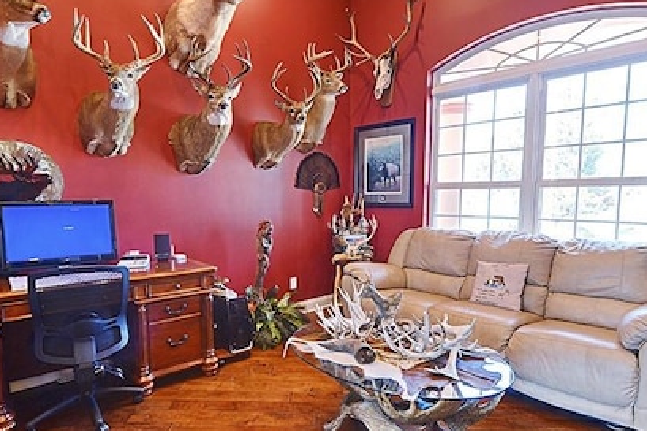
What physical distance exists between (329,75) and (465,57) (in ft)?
4.23

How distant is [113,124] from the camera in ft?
9.65

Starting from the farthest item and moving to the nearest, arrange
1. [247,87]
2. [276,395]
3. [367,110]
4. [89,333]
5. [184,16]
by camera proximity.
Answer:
[367,110] > [247,87] > [184,16] > [276,395] > [89,333]

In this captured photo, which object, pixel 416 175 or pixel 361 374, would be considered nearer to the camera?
pixel 361 374

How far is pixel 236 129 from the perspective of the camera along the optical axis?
3954 millimetres

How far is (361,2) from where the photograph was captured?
15.9 ft

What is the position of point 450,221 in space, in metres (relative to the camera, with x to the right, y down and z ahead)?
(1.29, 0.06, 4.43)

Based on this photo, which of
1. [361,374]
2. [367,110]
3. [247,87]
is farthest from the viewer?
[367,110]

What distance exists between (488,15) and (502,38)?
24 cm

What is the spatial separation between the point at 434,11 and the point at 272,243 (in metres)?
2.74

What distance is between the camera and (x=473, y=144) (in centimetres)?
422

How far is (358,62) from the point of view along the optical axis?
4722 millimetres

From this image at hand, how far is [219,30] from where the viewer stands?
10.9 feet

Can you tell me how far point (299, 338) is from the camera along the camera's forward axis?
8.09ft

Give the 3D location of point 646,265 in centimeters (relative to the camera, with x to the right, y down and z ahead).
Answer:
(210, 33, 285)

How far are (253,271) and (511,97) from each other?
113 inches

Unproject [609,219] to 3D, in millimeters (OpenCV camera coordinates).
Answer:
(2240, 37, 3439)

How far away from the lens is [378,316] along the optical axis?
2.44 m

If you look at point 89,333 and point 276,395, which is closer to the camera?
point 89,333

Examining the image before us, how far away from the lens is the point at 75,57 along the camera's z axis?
2.99m

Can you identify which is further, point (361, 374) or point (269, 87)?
point (269, 87)

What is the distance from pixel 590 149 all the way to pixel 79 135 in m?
3.89

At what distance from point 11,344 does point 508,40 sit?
4530 millimetres
